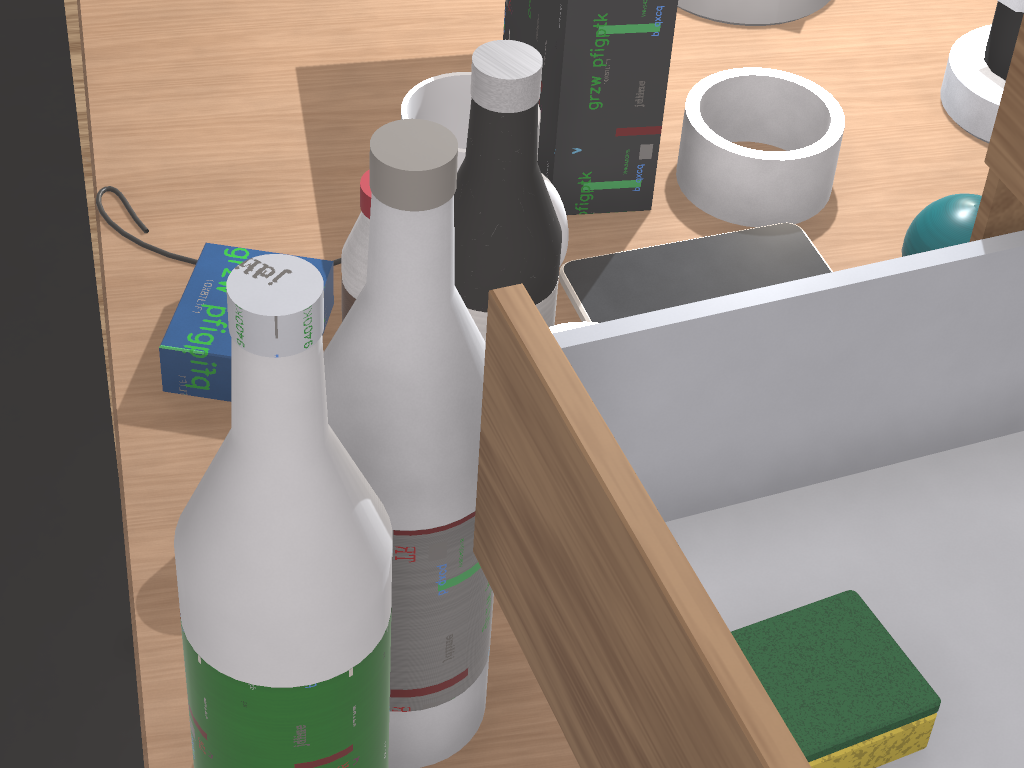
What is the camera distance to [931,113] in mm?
1233

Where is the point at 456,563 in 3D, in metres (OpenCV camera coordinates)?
(-0.022, 0.070, 0.768)

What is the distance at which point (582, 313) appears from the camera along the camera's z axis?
3.490ft

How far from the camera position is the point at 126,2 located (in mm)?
1275

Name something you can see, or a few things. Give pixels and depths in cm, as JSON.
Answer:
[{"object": "bottle", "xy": [284, 555], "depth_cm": 65.6}]

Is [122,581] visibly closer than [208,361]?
No

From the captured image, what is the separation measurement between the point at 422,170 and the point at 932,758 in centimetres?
26.7

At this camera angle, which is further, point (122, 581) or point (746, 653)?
point (122, 581)

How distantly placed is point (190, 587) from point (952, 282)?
296 mm

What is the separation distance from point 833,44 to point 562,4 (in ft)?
0.968

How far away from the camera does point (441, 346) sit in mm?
710

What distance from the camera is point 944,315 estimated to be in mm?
737

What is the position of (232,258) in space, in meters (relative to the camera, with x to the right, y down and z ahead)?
(-0.147, -0.066, 1.043)

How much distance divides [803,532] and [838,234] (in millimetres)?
413

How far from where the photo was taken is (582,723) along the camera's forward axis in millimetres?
659

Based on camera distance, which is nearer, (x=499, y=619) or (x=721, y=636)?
(x=721, y=636)

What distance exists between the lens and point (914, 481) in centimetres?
78.1

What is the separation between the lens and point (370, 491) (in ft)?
2.252
